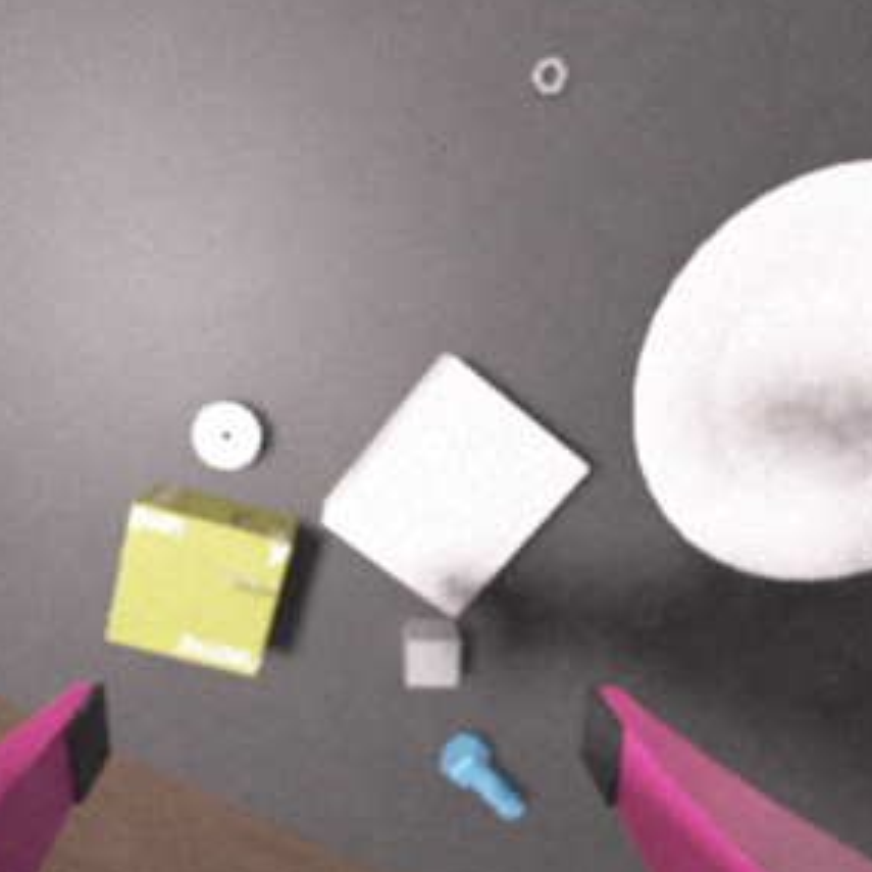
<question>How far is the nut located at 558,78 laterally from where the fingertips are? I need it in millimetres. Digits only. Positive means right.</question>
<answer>94</answer>
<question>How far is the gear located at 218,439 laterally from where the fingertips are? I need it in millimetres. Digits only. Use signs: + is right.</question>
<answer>-64</answer>
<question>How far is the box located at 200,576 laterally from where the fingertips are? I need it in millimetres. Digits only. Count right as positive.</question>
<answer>-71</answer>
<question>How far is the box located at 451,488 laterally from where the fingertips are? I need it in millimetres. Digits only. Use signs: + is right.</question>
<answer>49</answer>
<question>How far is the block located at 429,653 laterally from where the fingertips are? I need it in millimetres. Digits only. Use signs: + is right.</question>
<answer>43</answer>
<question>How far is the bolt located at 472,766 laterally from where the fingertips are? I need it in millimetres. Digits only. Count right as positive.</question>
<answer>70</answer>
